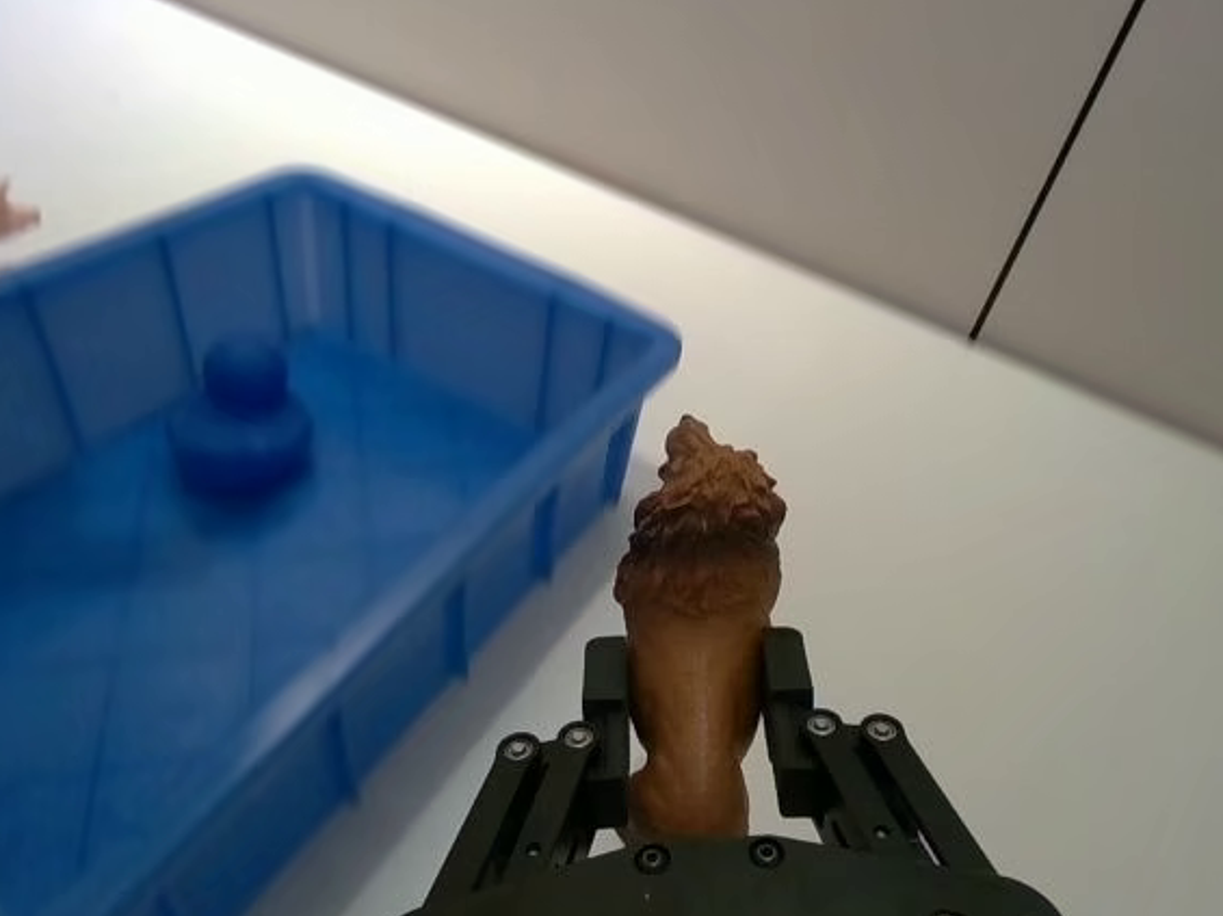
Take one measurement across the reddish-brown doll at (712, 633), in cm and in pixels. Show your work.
Actual span ≈ 2.6 cm
Edges: (624, 621), (761, 640)
Span in the image = √((761 − 624)² + (640 − 621)²) = 138 px
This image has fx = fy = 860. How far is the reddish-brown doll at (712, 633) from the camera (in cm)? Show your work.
Distance from the camera = focal length × actual span / span in the image = 860 × 2.6 / 138 = 16.2 cm
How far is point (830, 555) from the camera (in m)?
0.336
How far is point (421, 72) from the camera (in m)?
0.579
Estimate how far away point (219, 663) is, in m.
0.249
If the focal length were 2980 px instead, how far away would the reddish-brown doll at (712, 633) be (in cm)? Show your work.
Distance from the camera = focal length × actual span / span in the image = 2980 × 2.6 / 138 = 56.1 cm
